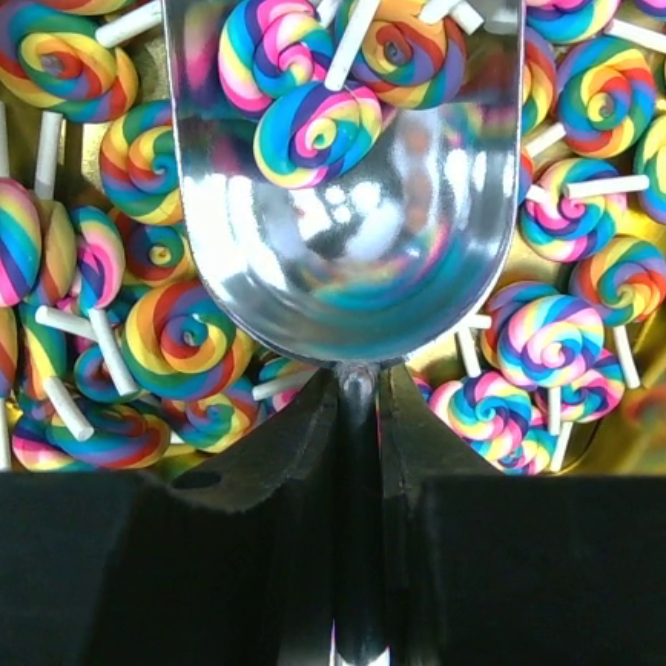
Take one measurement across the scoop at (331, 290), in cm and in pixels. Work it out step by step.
Real size ~ 5.6 cm
Opposite edges: (215, 299), (496, 279)
Apparent size = sqrt((496 - 215)**2 + (299 - 279)**2) = 282 px
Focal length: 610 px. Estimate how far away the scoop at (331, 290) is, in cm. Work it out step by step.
Depth = focal length * real size / apparent size = 610 * 5.6 / 282 = 12.1 cm
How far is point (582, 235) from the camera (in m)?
0.15
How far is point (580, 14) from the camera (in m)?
0.13
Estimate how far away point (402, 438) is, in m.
0.09
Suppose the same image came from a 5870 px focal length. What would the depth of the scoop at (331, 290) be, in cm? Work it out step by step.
Depth = focal length * real size / apparent size = 5870 * 5.6 / 282 = 116.6 cm
